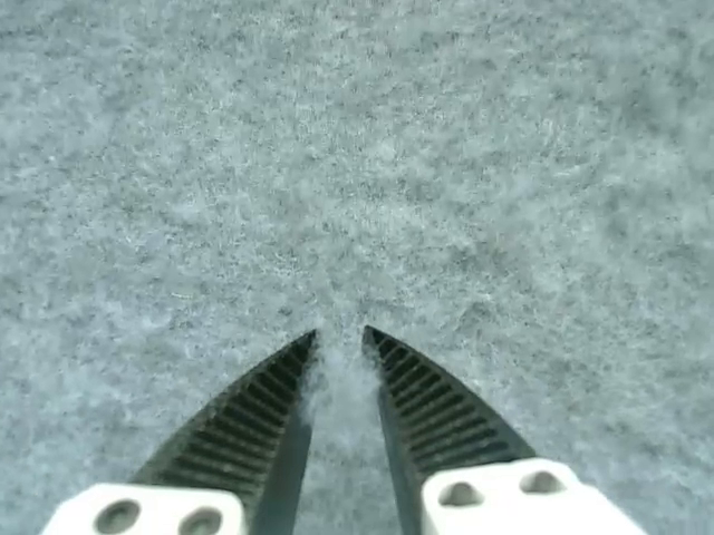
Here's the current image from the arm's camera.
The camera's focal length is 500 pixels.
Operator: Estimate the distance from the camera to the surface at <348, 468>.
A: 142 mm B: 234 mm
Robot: A
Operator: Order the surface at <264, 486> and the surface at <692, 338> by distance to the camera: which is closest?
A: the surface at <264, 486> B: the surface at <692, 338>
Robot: A
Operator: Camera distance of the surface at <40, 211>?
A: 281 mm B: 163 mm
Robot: B
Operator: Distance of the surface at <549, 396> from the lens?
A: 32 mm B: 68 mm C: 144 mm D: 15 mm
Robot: C
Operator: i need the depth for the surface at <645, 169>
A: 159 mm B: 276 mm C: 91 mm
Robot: A
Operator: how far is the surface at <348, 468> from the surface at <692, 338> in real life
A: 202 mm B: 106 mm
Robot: B
